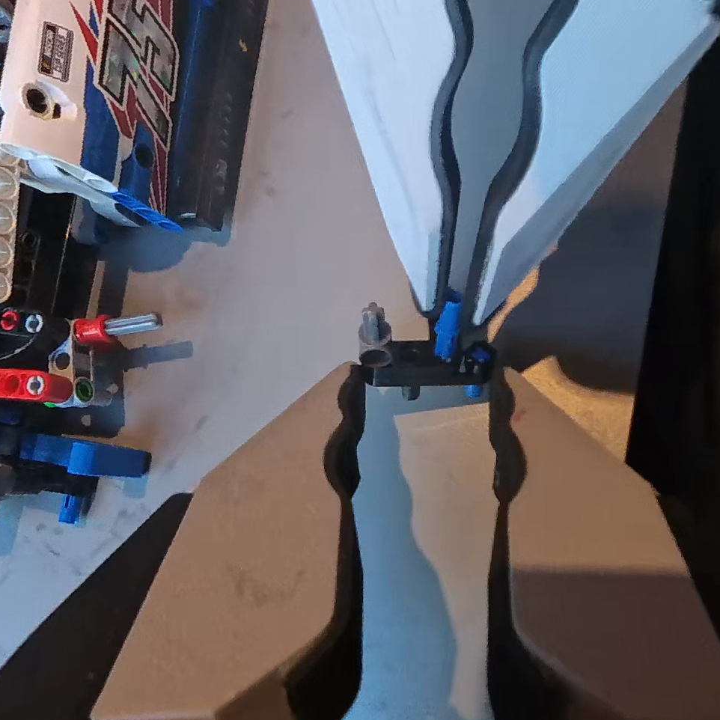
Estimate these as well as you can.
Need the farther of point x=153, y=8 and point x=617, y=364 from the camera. point x=153, y=8
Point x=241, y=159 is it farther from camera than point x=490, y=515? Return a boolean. True
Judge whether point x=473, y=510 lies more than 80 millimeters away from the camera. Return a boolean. True
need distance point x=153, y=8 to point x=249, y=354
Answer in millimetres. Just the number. 91
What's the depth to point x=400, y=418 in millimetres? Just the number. 159
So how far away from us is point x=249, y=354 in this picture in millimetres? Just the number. 177
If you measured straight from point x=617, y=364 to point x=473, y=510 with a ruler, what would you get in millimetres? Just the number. 51
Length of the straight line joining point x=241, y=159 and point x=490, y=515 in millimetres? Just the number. 126
